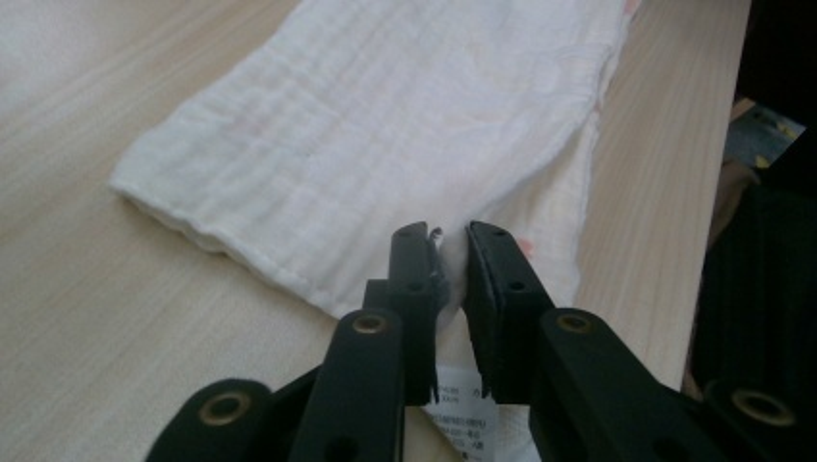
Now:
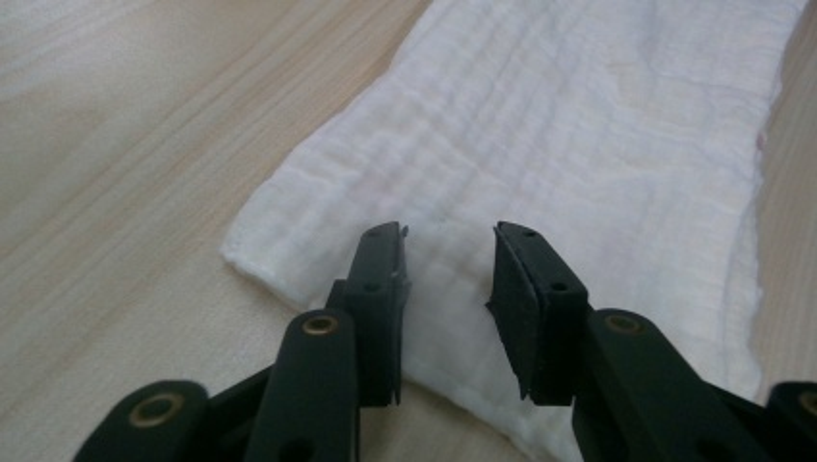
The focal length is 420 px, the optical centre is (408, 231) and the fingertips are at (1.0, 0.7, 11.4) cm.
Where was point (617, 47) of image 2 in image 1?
[474, 31]
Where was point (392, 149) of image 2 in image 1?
[262, 101]
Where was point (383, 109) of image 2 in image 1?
[255, 71]
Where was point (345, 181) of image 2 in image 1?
[218, 124]
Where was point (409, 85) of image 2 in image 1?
[279, 53]
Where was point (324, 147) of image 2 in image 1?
[203, 100]
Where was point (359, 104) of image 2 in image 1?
[235, 68]
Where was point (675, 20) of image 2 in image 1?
[526, 10]
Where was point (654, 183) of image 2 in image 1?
[497, 132]
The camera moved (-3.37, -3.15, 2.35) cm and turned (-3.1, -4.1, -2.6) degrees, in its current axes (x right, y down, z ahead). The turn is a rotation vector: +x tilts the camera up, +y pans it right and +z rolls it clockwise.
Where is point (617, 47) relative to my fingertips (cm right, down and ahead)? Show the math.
In image 1: (474, 31)
Lens distortion: small
Corrected for the turn = (474, 31) rotated by (3.1, 4.1, 2.6) degrees = (518, 3)
Parallax in x = 518 - 617 = -99 px
Pixels from centre = 518 - 408 = 110 px
Depth = (focal length * move right - pixels from centre * move ahead) / parallax = (420 * (-3.37) - 110 * 2.35) / (-99) = (-1415.4 - 258.5) / (-99) = -1673.9 / (-99) = 16.9 cm
Right of the camera ~ 8.4 cm
Down from the camera ~ -7.6 cm
Offset = (right, down, depth) - fingertips = (8.4, -7.6, 16.9) - (1.0, 0.7, 11.4) = (7.4, -8.3, 5.5) cm
Would the fingertips close on that exact spot? no
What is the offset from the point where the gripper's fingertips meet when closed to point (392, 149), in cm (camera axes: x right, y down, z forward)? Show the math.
In image 1: (262, 101)
Lens distortion: small
Corrected for the turn = (262, 101) rotated by (3.1, 4.1, 2.6) degrees = (299, 73)
Parallax in x = 299 - 392 = -93 px
Pixels from centre = 299 - 408 = -109 px
Depth = (focal length * move right - pixels from centre * move ahead) / parallax = (420 * (-3.37) - (-109) * 2.35) / (-93) = (-1415.4 - (-256.15)) / (-93) = -1159.25 / (-93) = 12.5 cm
Right of the camera = (x - centre x) * depth / focal length = (392 - 408) * 12.5 / 420 = -0.5 cm
Down from the camera = (y - centre y) * depth / focal length = (149 - 231) * 12.5 / 420 = -2.4 cm
Offset = (right, down, depth) - fingertips = (-0.5, -2.4, 12.5) - (1.0, 0.7, 11.4) = (-1.5, -3.1, 1.1) cm
Would the fingertips close on that exact spot? no
